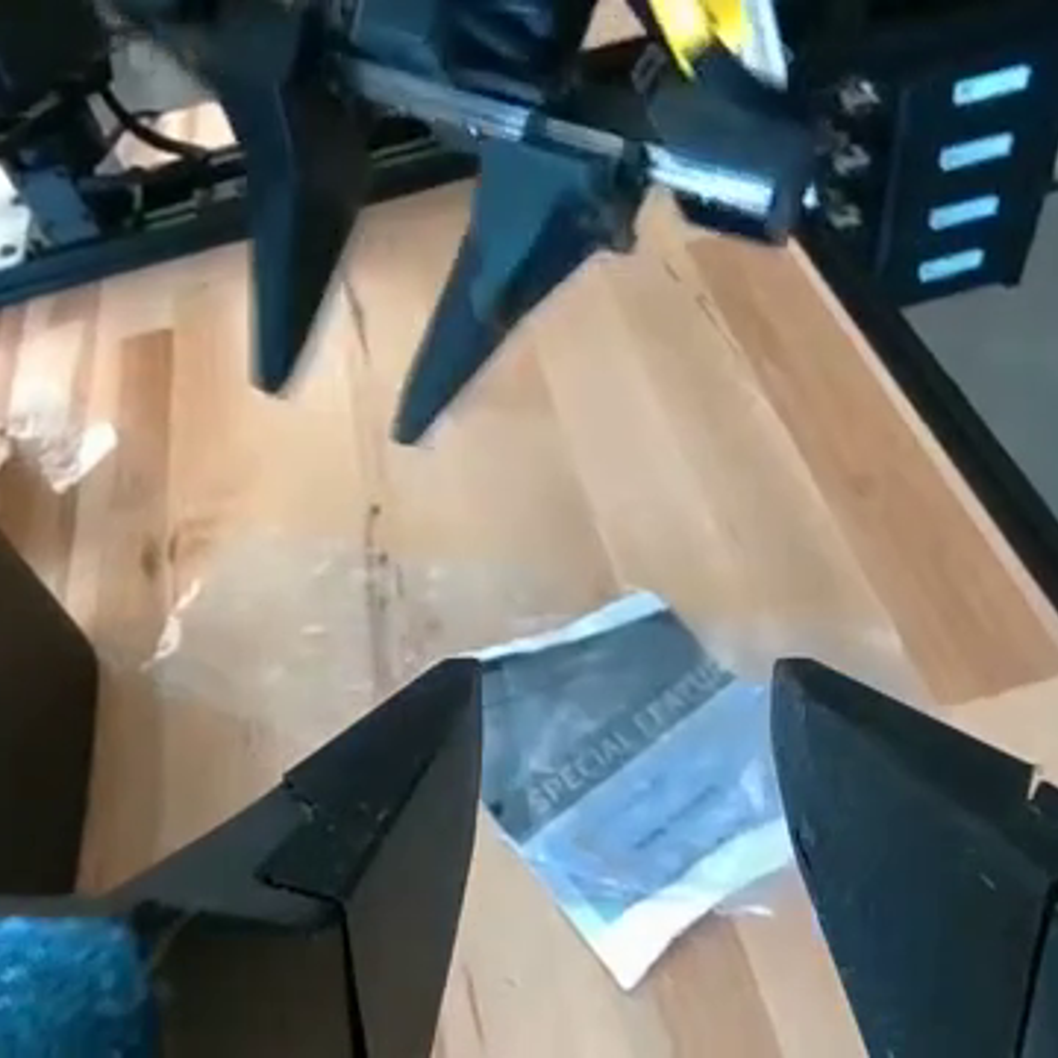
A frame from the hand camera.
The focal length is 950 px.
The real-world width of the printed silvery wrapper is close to 94 mm.
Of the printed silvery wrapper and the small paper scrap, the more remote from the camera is the small paper scrap.
